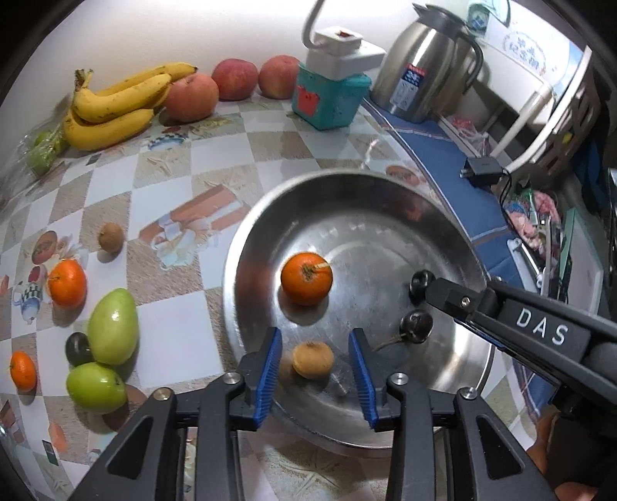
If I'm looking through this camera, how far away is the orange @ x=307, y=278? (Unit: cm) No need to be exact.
approximately 15 cm
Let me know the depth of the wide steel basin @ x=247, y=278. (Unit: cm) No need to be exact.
approximately 15 cm
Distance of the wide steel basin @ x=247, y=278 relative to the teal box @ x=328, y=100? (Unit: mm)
approximately 235 mm
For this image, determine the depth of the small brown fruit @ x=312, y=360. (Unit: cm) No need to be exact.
approximately 14 cm
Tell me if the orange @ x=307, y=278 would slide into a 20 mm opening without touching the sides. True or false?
false
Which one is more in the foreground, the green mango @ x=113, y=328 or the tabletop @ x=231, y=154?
the green mango
